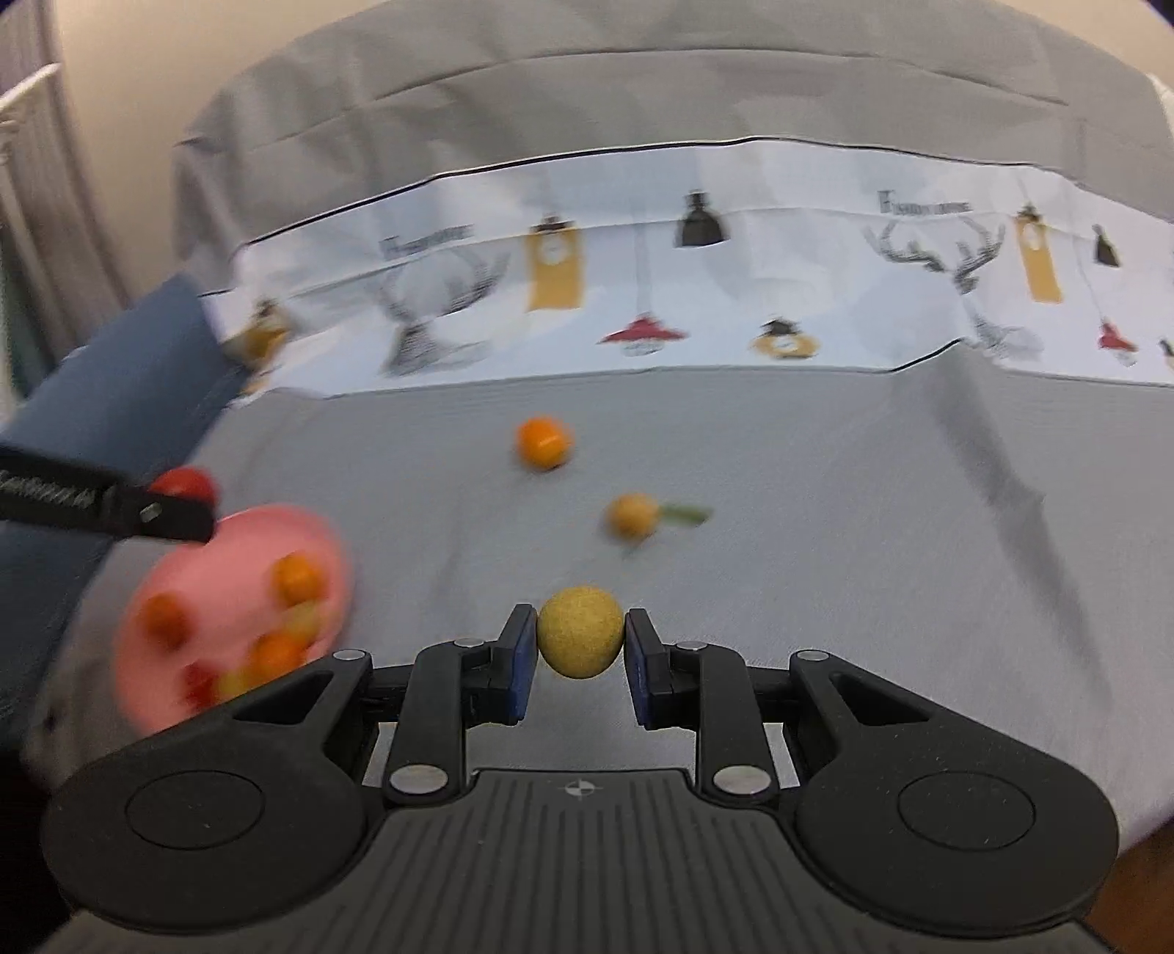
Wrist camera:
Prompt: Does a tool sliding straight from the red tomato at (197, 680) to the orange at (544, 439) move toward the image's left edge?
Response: no

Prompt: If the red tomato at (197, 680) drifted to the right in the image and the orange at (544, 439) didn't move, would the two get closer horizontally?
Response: yes

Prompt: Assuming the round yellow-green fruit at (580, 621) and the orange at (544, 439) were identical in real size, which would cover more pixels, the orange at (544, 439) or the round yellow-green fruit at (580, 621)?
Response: the round yellow-green fruit

